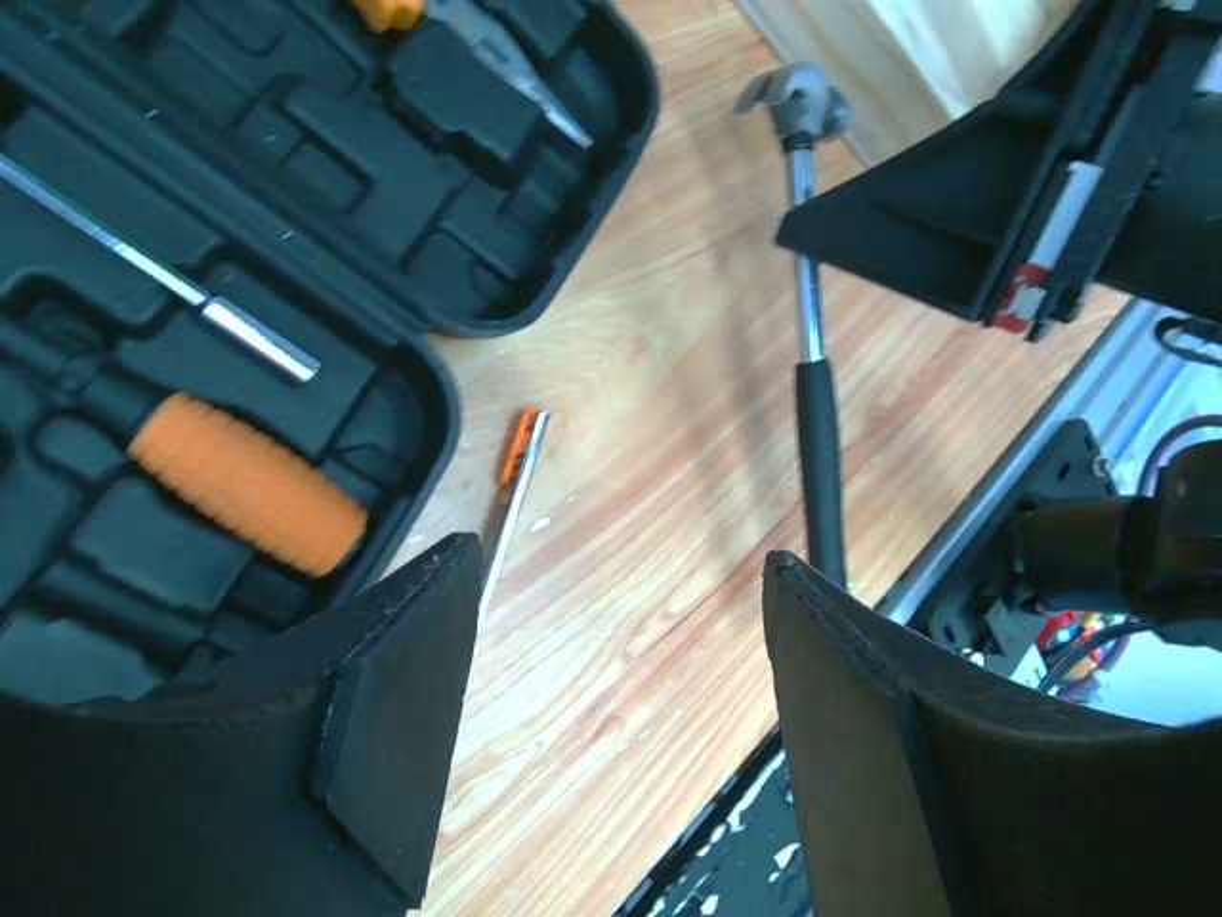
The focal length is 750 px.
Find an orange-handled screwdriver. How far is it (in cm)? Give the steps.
Position in the image: (226, 469)
Endpoints: (151, 476), (198, 400)
Size in pixels = sqrt((198 - 151)^2 + (476 - 400)^2) = 89 px
True size ≈ 2.3 cm
Distance from the camera = focal length * true size / size in pixels = 750 * 2.3 / 89 = 19.4 cm
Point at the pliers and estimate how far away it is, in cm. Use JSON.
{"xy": [485, 37], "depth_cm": 25.7}
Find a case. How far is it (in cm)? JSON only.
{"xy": [346, 180], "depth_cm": 22.9}
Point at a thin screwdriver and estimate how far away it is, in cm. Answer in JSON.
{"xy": [214, 310], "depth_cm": 20.6}
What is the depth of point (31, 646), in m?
0.178
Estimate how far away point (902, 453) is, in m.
0.387
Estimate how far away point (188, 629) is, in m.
0.204
